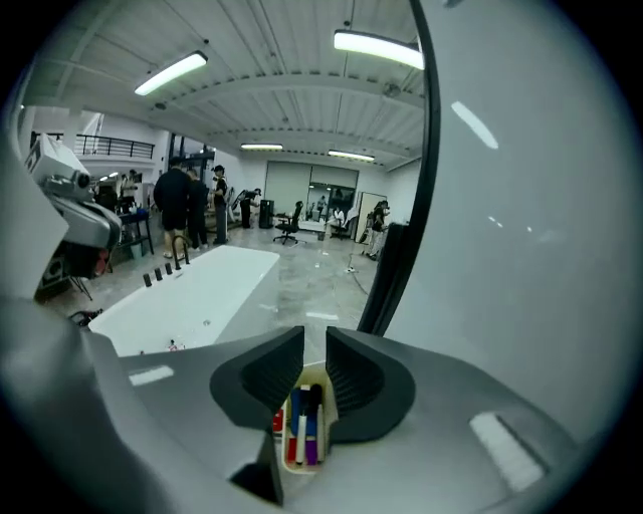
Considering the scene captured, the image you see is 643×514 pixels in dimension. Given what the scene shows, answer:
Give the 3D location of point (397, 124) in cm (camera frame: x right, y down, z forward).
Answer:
(151.8, -249.6, 220.4)

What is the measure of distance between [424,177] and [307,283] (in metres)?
2.268

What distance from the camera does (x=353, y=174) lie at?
4611 millimetres

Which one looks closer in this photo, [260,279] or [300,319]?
[260,279]

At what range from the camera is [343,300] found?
2019 mm

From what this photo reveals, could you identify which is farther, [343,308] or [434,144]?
[343,308]

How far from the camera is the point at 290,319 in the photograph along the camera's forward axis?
156.3cm

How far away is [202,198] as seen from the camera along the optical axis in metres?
2.554

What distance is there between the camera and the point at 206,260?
1.256 meters

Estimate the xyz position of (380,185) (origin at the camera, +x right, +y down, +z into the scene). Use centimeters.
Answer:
(207.8, -232.9, 465.9)

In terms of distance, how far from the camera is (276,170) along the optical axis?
465.2 centimetres

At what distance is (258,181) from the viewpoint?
4.784 m

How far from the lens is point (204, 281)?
3.177 ft

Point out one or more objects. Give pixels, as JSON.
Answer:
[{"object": "narrow cream tray", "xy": [294, 466]}, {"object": "markers", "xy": [300, 427]}]

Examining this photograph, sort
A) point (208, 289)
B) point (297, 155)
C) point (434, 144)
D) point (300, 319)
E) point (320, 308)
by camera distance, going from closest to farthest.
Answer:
point (434, 144) → point (208, 289) → point (300, 319) → point (320, 308) → point (297, 155)

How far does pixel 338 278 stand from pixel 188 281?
2139mm

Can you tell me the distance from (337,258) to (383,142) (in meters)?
3.178

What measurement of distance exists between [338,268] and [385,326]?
9.389 ft
